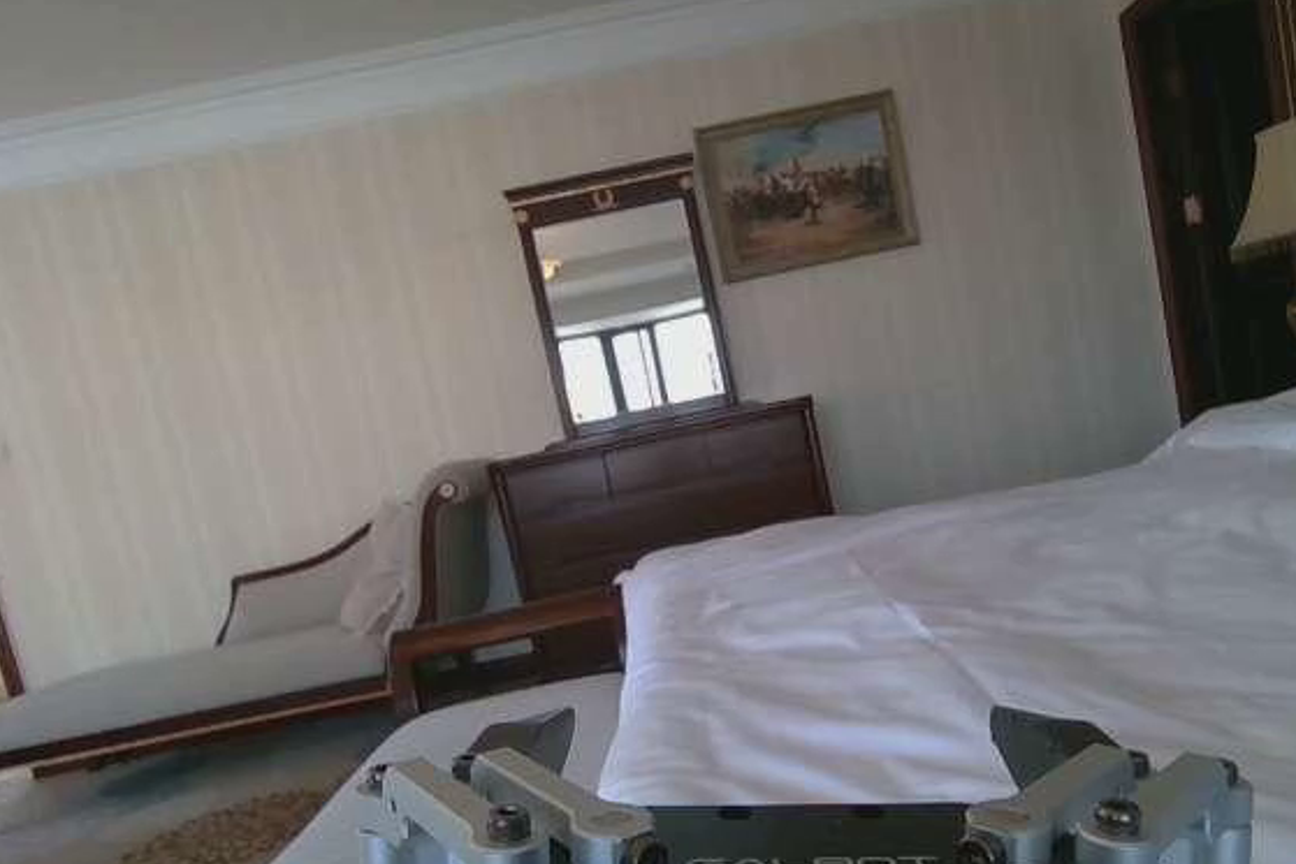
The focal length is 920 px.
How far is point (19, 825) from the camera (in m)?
3.003
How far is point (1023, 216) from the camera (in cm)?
369.9
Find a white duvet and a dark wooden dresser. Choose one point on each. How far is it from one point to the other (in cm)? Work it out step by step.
White duvet: at (1248, 596), depth ≈ 77.6 cm
Dark wooden dresser: at (587, 506), depth ≈ 319.7 cm
Difference across the image ≈ 95.9 cm
Depth difference = 319.7 − 77.6 = 242.1 cm
Total distance = √(difference across the image² + depth difference²) = √(95.9² + 242.1²) = 260.4 cm
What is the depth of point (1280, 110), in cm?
280.1
